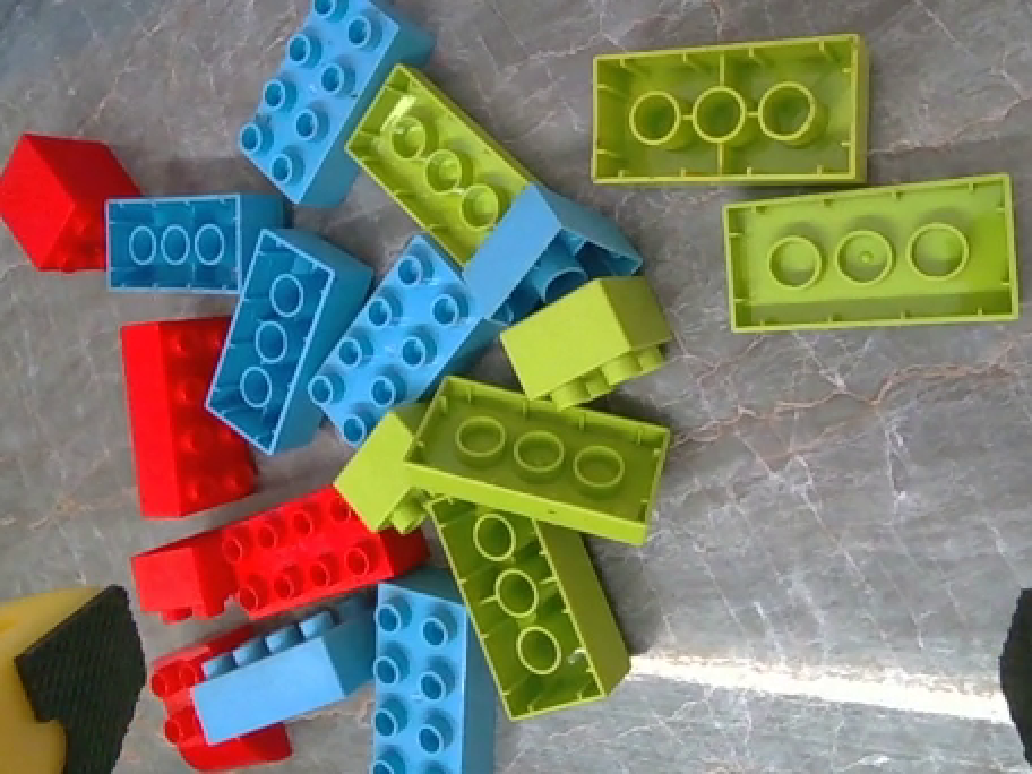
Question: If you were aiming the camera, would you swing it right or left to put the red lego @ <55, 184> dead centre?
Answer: left

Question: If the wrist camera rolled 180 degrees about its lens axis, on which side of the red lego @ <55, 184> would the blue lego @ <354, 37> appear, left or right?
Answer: left

